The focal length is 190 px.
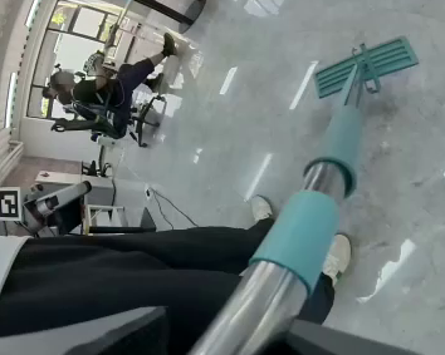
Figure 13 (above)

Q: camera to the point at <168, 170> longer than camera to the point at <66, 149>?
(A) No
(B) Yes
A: (A)
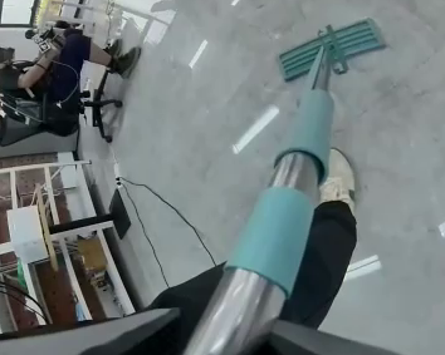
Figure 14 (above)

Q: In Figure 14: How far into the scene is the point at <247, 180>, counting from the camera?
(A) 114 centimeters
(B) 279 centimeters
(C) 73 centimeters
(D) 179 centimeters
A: (C)
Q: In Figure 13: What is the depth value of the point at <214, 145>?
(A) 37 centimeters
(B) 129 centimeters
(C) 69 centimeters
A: (B)
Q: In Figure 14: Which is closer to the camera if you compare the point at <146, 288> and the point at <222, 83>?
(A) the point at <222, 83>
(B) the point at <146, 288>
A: (A)
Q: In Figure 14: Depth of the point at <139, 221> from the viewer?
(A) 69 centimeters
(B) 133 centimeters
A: (B)
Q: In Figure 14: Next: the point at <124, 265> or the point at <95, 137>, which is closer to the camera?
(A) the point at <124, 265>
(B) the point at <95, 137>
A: (A)
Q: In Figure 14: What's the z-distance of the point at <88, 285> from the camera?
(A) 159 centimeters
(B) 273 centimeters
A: (A)
